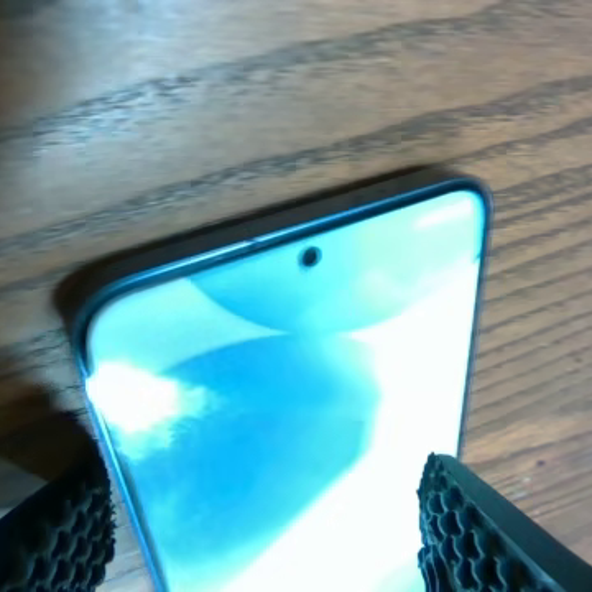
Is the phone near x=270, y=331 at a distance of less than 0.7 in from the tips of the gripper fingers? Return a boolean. False
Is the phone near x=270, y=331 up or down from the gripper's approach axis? Up
